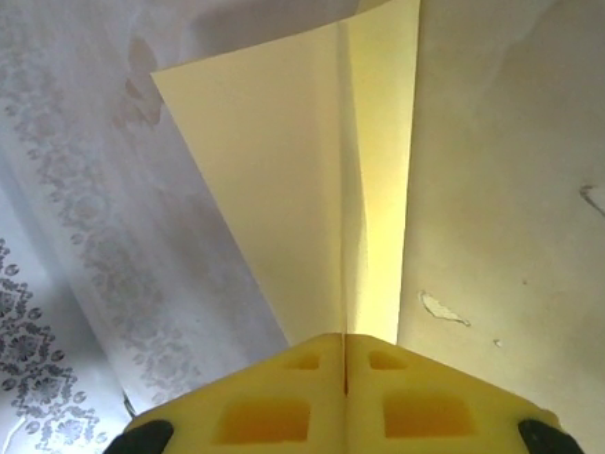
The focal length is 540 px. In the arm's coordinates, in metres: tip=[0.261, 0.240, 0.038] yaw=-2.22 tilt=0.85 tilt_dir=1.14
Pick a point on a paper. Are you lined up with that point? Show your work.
Paper: pixel (294, 123)
Going straight down, the gripper lands at: (449, 277)
Offset right in the picture ≈ -0.046 m
Offset up in the picture ≈ 0.015 m
Picture right, in the arm's axes = (cos(yaw), sin(yaw)) = (cos(-2.22), sin(-2.22)) = (-0.605, -0.797)
Picture up, in the arm's axes = (-sin(yaw), cos(yaw)) = (0.797, -0.605)
Move = offset right × picture right + offset up × picture up = -0.046 × (-0.605, -0.797) + 0.015 × (0.797, -0.605) = (0.040, 0.028) m
Goal = tip + move = (0.261, 0.240) + (0.040, 0.028) = (0.301, 0.268) m
Length of the move = √(0.040² + 0.028²) = 0.049 m
Lined up (within 0.02 m)? 0.049 ≥ 0.02, so no
